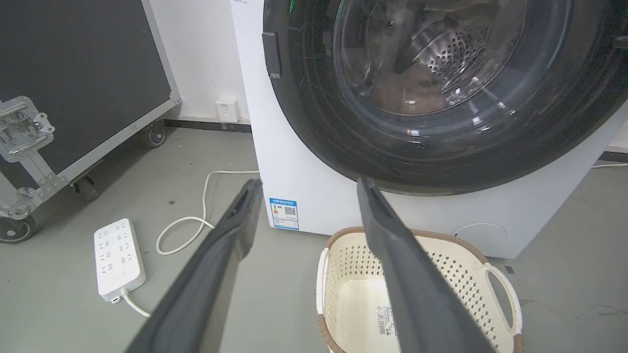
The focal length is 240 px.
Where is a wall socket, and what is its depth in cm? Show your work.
Location: (227, 109)
Endpoints: (226, 99), (230, 122)
Size in the image = √((230 − 226)² + (122 − 99)²) = 23 px
Actual size ≈ 10.9 cm
Distance from the camera = focal length × actual size / size in the image = 240 × 10.9 / 23 = 113.7 cm
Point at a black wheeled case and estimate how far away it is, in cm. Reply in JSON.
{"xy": [83, 73], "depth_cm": 67.9}
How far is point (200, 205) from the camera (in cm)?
77.6
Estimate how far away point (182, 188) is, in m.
0.853
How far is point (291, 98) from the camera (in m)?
0.384
